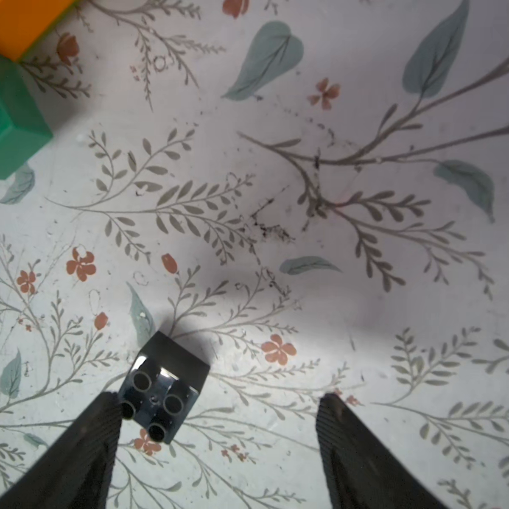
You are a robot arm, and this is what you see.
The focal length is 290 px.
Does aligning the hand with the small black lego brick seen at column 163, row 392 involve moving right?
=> No
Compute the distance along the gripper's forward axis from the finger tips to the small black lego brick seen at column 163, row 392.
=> Approx. 0.024 m
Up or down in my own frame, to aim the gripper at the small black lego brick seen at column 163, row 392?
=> Down
